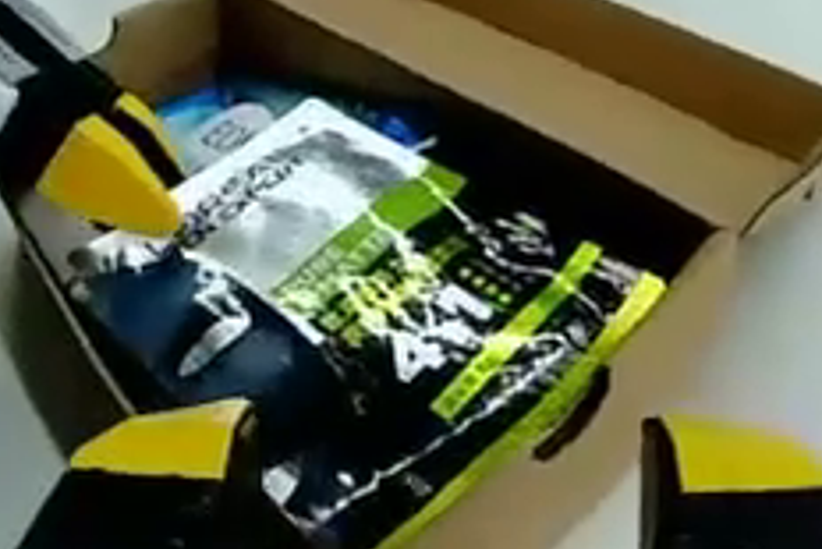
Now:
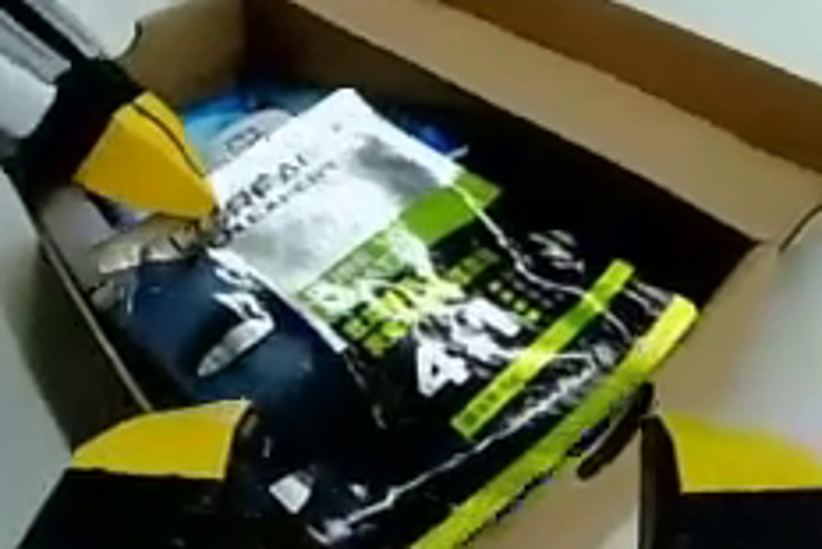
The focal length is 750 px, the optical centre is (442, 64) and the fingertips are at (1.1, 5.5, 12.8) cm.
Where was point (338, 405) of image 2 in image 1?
[318, 396]
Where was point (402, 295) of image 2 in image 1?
[375, 287]
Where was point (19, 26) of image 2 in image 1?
out of view
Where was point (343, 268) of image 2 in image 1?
[315, 263]
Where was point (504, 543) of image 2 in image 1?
[471, 526]
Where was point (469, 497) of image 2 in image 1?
[448, 482]
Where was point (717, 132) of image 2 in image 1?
[685, 119]
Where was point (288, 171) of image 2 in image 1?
[257, 170]
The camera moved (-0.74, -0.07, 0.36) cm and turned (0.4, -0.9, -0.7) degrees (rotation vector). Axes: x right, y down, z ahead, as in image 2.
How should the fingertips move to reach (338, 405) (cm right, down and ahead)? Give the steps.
In image 1: (318, 396)
Lens distortion: too large to triangulate
Depth by eye ≈ 18.2 cm
Right of the camera ≈ -2.7 cm
Down from the camera ≈ 9.0 cm
Offset = (right, down, depth) - fingertips = (-2.7, 9.0, 18.2) - (1.1, 5.5, 12.8) = (-3.8, 3.5, 5.4) cm
If I closed now, would that point be between the fingertips? no
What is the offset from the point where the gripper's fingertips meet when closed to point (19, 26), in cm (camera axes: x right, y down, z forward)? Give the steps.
In image 1: out of view, so can't triangulate
Depth by eye ≈ 21.6 cm
Right of the camera ≈ -13.8 cm
Down from the camera ≈ -1.2 cm
Offset = (right, down, depth) - fingertips = (-13.8, -1.2, 21.6) - (1.1, 5.5, 12.8) = (-14.9, -6.7, 8.8) cm
If I closed now, would that point be between the fingertips? no
